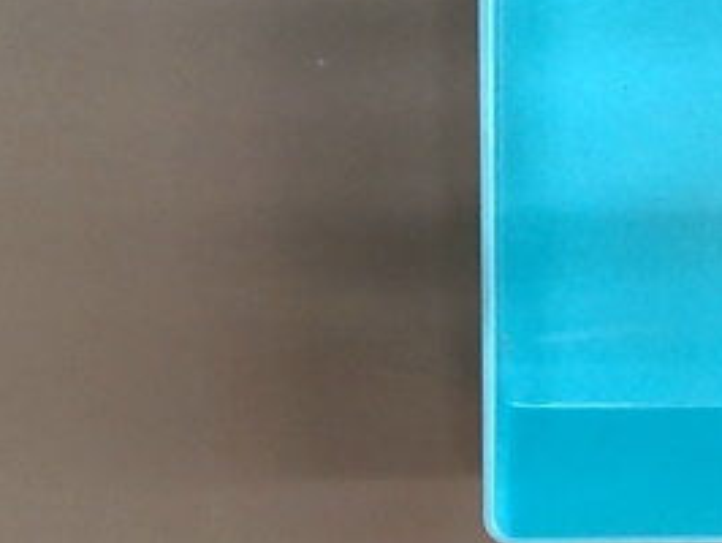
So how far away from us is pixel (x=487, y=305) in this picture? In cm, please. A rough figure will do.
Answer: 41 centimetres
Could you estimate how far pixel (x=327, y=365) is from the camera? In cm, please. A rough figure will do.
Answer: 54 centimetres
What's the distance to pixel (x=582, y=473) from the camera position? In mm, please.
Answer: 487 millimetres
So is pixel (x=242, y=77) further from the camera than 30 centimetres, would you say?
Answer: Yes
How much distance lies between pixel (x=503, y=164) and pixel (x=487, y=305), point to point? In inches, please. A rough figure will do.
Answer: 4 inches
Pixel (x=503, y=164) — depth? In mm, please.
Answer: 489 millimetres
